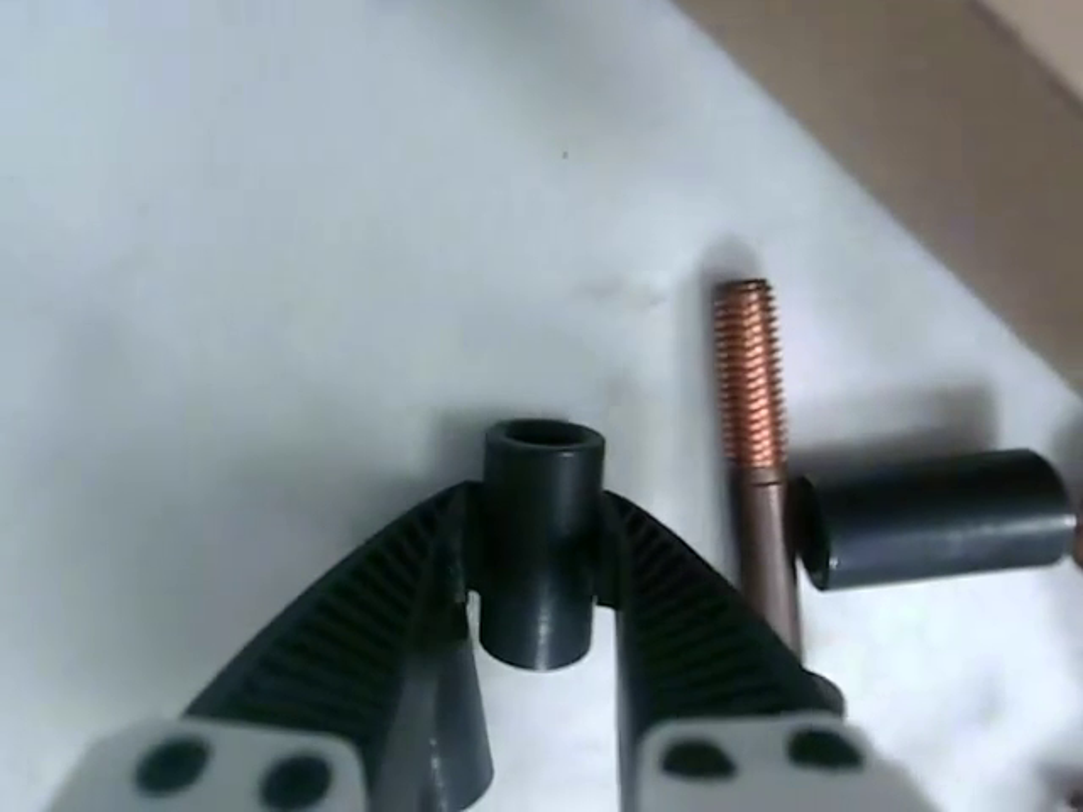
Operator: Length of the upright black sleeve? A rough figure will do.
Robot: approximately 4 cm
Operator: For a 3.4 cm opening, is the upright black sleeve narrow enough? Answer yes or no.
Robot: yes
